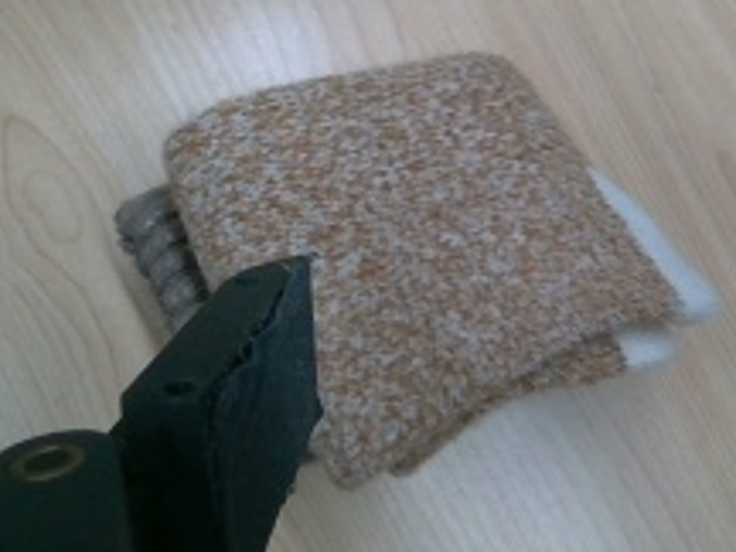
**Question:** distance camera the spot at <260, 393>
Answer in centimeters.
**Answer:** It's roughly 8.2 cm from the lens.

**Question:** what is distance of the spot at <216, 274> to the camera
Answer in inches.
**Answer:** The camera is 7.1 in from the spot at <216, 274>.

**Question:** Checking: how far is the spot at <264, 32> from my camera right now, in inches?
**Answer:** The camera is 10.3 in from the spot at <264, 32>.

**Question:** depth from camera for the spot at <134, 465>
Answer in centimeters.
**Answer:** Roughly 7.2 cm.

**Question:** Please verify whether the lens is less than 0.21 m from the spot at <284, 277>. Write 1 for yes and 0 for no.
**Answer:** 1

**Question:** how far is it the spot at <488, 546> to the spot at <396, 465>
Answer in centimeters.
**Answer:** ~9.0 cm

